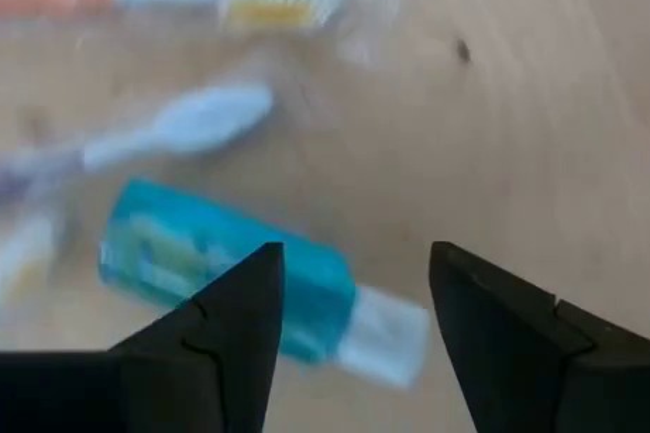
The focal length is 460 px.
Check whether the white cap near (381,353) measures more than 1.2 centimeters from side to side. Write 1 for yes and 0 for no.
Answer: 1
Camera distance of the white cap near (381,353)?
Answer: Its depth is about 14.0 centimeters.
